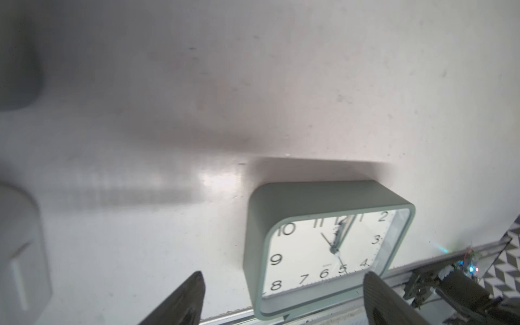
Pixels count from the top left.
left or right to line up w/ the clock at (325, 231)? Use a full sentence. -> For alignment with the clock at (325, 231), the direction of travel is right.
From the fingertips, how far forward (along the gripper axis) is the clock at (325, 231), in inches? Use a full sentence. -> For the fingertips to be even with the clock at (325, 231), the arm must advance 2.3 in.
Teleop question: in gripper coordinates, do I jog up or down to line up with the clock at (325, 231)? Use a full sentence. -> To aim directly at the clock at (325, 231), the end effector must shift, in its own frame, down.
